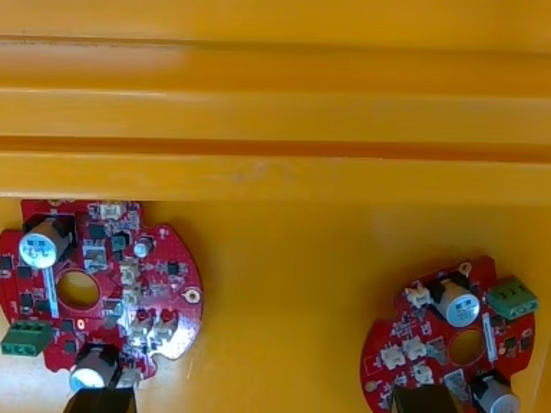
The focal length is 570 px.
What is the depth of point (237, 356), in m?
0.27
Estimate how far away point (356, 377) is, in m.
0.27
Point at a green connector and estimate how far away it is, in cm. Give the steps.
Location: (22, 339)
Endpoints: (3, 339), (52, 339)
Apparent size = 52 − 3 = 49 px
True size ≈ 2.0 cm
Depth = focal length × true size ÷ apparent size = 570 × 2.0 ÷ 49 = 23.3 cm
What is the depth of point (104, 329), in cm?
24.4
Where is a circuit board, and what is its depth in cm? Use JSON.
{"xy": [159, 300], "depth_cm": 23.8}
